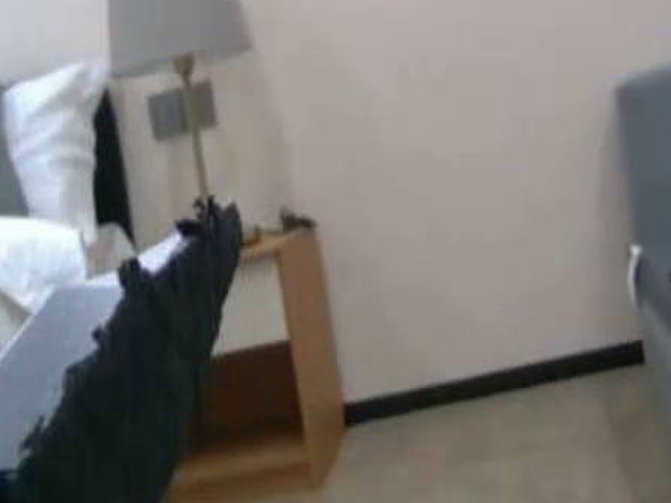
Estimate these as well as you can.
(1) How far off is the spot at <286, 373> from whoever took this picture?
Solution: 198.0 centimeters.
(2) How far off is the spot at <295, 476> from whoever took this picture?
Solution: 176.4 centimeters.
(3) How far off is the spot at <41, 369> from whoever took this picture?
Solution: 8.5 centimeters.
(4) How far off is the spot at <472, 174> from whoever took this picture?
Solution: 190.9 centimeters.
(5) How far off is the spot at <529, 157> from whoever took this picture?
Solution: 186.9 centimeters.
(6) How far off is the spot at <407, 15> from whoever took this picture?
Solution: 190.2 centimeters.
